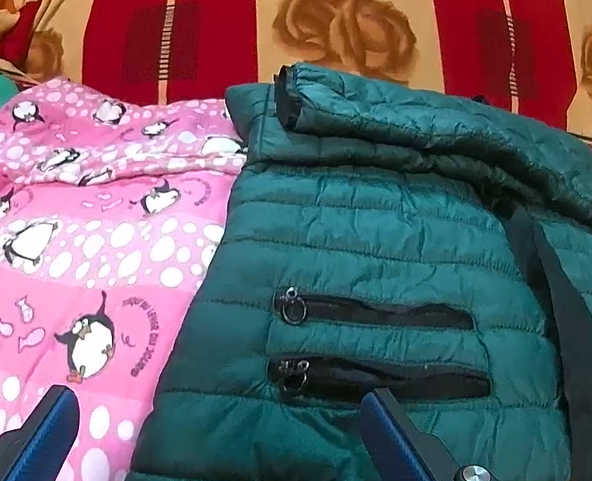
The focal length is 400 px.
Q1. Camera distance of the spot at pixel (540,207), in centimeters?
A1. 33.8cm

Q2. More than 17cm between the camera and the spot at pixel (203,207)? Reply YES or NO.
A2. YES

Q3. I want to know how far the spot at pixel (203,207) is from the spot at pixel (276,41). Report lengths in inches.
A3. 13.5in

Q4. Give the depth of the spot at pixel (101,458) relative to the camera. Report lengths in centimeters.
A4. 15.9cm

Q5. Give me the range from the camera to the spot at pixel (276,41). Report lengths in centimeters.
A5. 51.8cm

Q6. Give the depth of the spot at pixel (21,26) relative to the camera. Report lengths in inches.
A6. 19.1in

